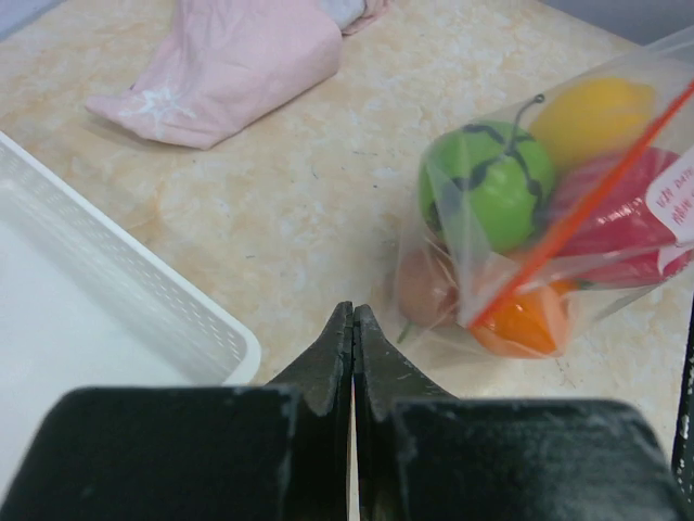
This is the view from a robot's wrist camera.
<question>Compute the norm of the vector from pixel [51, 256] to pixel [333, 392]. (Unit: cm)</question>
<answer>33.6</answer>
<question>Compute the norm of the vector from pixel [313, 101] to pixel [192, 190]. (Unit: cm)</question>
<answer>15.6</answer>
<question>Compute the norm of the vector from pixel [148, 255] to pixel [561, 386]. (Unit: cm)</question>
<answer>31.3</answer>
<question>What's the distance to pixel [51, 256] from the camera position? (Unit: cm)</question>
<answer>32.2</answer>
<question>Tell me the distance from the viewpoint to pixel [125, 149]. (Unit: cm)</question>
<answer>37.7</answer>
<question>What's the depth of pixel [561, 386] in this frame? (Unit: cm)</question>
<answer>33.0</answer>
